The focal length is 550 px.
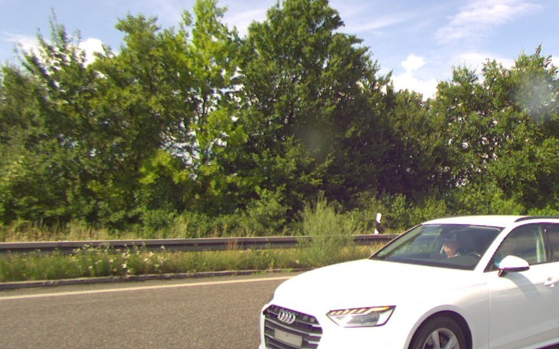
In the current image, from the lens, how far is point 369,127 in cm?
2020

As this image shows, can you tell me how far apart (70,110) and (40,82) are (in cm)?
130

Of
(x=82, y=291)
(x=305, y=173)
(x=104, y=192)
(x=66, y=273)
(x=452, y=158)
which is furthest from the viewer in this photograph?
(x=452, y=158)

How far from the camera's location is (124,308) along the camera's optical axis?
8.18 meters

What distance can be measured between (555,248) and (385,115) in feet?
67.4

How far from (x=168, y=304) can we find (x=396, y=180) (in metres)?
15.0

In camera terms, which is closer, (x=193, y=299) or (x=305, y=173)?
(x=193, y=299)

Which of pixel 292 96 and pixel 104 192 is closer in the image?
pixel 104 192

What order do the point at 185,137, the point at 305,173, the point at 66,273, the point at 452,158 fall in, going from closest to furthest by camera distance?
1. the point at 66,273
2. the point at 305,173
3. the point at 185,137
4. the point at 452,158

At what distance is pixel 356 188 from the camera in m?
19.3

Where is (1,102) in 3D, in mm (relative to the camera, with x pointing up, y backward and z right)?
(1924, -17428, -7743)

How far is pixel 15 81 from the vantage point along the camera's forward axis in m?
16.0

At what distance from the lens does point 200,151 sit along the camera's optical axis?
17840 mm

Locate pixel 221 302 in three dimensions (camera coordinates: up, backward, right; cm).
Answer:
(-188, -852, -85)

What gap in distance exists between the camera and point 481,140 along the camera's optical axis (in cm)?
3224

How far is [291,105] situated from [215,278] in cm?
855

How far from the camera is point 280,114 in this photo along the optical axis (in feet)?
63.7

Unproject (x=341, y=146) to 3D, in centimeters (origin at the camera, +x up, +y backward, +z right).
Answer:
(111, -2229, 251)

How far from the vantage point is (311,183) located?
1793 centimetres

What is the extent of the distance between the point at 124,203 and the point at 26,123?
3406mm

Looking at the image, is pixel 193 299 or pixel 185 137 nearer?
pixel 193 299

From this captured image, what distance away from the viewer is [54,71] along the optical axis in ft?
52.5

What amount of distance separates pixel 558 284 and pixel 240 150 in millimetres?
14087
